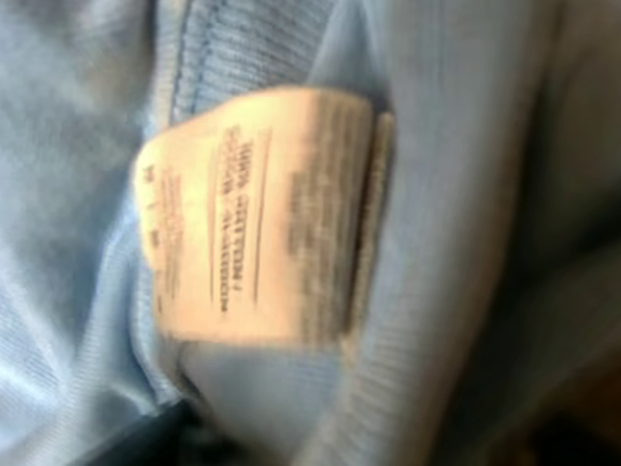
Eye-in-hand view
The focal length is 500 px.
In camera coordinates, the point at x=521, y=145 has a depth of 0.07 meters.
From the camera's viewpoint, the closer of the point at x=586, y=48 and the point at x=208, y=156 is the point at x=586, y=48.
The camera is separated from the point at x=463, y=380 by 0.08 meters.
